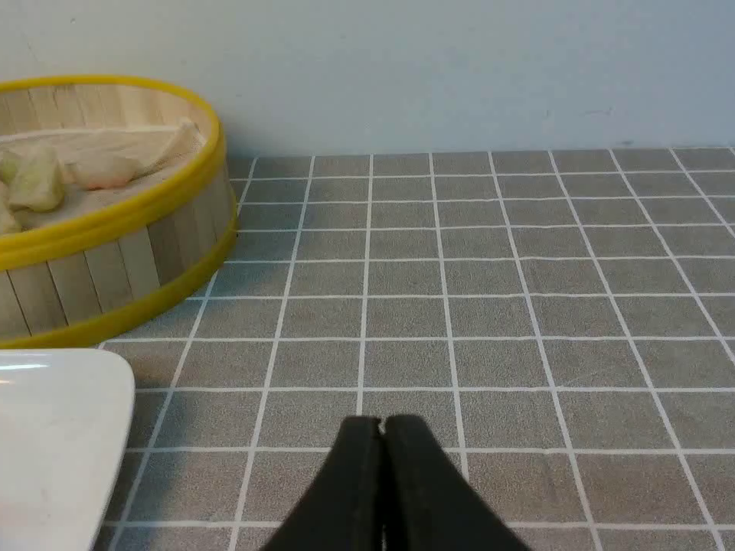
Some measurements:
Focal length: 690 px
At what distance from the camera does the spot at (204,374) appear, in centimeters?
33.9 cm.
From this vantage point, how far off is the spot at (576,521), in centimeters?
26.8 cm.
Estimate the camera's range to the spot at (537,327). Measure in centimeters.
36.4 cm.
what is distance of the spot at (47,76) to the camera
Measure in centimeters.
48.6 cm.
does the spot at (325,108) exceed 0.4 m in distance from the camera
Yes.
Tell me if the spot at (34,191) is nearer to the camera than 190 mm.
No.
